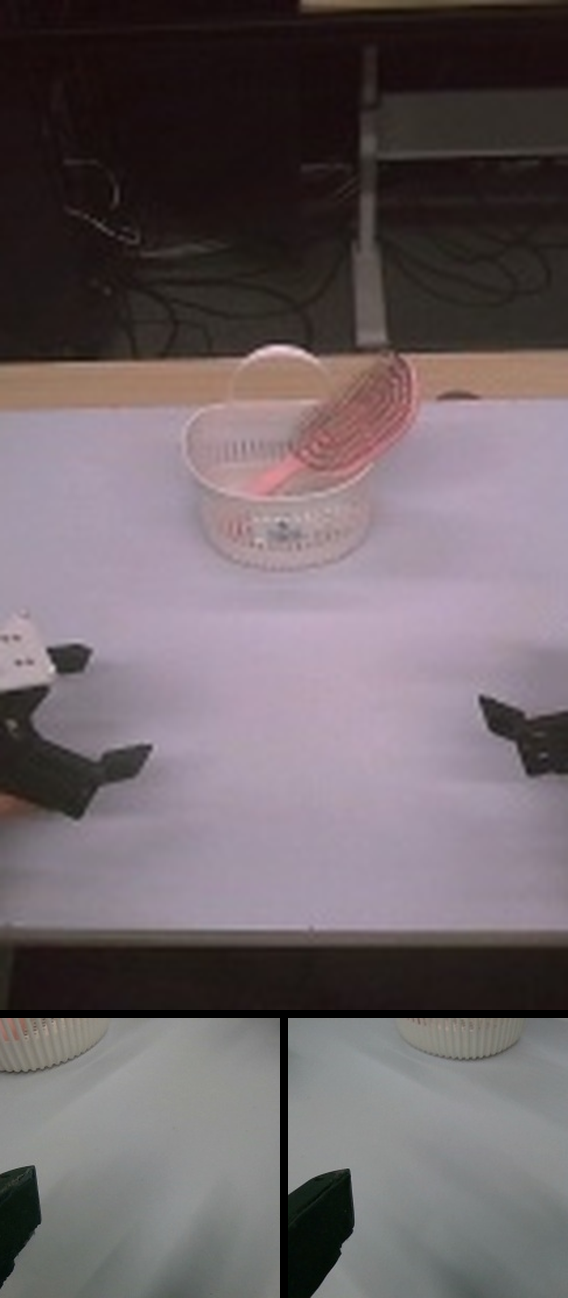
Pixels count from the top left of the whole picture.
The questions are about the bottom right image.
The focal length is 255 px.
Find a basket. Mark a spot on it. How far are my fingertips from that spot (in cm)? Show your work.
Where the fingertips would meet: at (470, 1172), depth: about 11.2 cm
Basket: at (461, 1036), depth: about 23.9 cm
Forward = object depth - fingertip depth = 23.9 - 11.2 = 12.7 cm
Right of the fingertips: about 0.1 cm
Down from the fingertips: about -12.2 cm
Distance = sqrt(forward^2 + right^2 + down^2) = sqrt(12.7^2 + 0.1^2 + (-12.2)^2) = 17.6 cm
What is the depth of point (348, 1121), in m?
0.214
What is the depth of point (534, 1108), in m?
0.212
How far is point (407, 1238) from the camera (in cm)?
14.9
